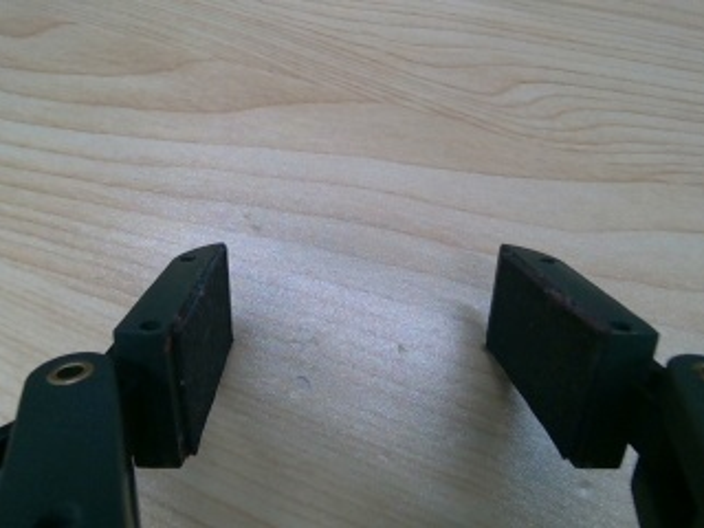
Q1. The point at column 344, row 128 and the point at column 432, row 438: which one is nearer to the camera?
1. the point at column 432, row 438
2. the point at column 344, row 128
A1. 1

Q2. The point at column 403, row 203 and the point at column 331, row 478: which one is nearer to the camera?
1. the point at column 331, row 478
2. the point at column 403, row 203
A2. 1

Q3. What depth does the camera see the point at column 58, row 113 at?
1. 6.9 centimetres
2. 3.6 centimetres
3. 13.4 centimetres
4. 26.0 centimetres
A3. 3

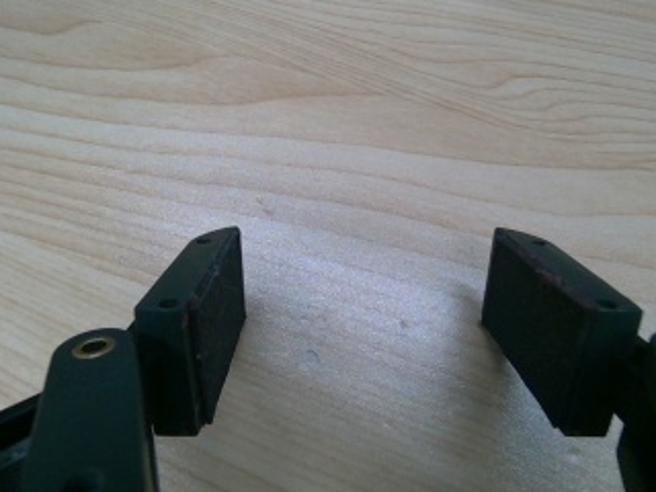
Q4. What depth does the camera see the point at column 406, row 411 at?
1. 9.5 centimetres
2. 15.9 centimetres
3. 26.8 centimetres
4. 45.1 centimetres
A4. 1

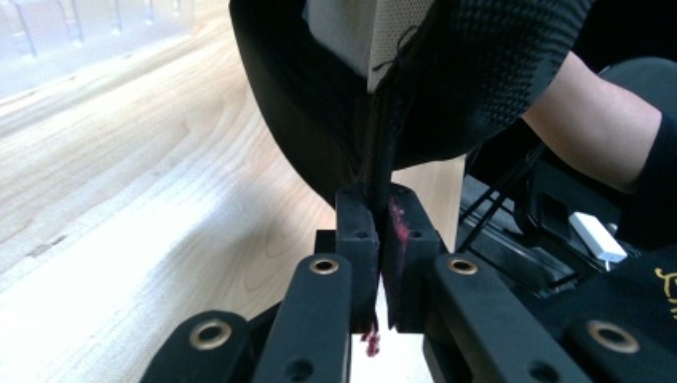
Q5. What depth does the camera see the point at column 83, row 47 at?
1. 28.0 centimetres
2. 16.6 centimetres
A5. 1

